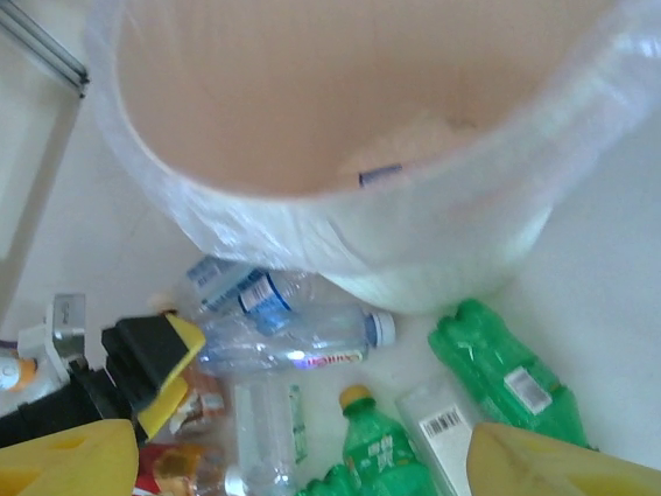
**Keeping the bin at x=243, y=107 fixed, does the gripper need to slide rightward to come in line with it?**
nope

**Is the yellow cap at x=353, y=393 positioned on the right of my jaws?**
yep

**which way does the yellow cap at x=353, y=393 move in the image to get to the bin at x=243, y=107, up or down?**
up

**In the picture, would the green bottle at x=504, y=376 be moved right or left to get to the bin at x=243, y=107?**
left

